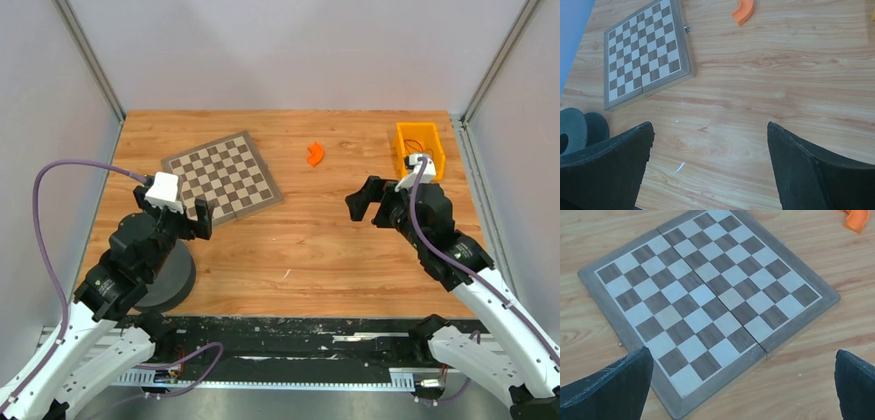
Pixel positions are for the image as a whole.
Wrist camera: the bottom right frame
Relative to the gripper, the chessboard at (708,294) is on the left.
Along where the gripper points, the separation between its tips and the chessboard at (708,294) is 24.1 cm.
